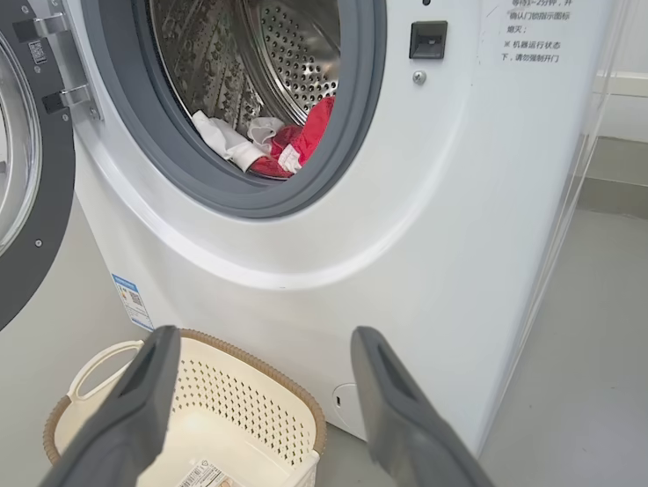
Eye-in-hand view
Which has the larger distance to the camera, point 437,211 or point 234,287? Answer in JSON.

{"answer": "point 234,287"}

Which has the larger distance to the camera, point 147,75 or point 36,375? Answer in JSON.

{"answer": "point 36,375"}

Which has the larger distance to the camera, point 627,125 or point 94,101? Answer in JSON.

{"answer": "point 627,125"}

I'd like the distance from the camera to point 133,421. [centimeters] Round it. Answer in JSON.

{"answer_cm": 7}

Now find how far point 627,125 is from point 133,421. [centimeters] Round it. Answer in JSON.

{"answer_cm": 139}

